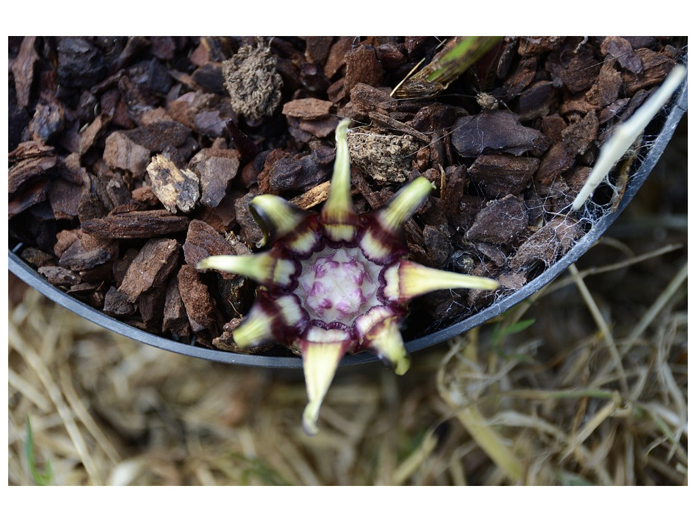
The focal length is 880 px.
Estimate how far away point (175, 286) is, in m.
0.164
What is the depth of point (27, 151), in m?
0.168
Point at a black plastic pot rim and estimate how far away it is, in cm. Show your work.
Position in the image: (412, 344)
Edge pixels: (52, 300), (661, 153)
Size in pixels = √((661 - 52)² + (300 - 153)²) = 626 px
Physical size ≈ 11.0 cm
Distance from the camera = focal length · physical size / size in pixels = 880 · 11.0 / 626 = 15.5 cm
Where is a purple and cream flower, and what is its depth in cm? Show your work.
Position in the image: (334, 279)
Edge pixels: (284, 342), (417, 178)
Size in pixels = √((417 - 284)² + (342 - 178)²) = 211 px
Physical size ≈ 3.6 cm
Distance from the camera = focal length · physical size / size in pixels = 880 · 3.6 / 211 = 15.0 cm
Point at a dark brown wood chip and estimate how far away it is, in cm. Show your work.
Position in the image: (136, 225)
Edge pixels: (82, 228), (187, 222)
Size in pixels = √((187 - 82)² + (228 - 222)²) = 105 px
Physical size ≈ 2.0 cm
Distance from the camera = focal length · physical size / size in pixels = 880 · 2.0 / 105 = 16.8 cm
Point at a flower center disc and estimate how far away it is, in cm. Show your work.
Position in the image: (338, 285)
Edge pixels: (300, 297), (380, 268)
Size in pixels = √((380 - 300)² + (297 - 268)²) = 85 px
Physical size ≈ 1.5 cm
Distance from the camera = focal length · physical size / size in pixels = 880 · 1.5 / 85 = 15.5 cm
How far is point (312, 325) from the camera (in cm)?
15.0
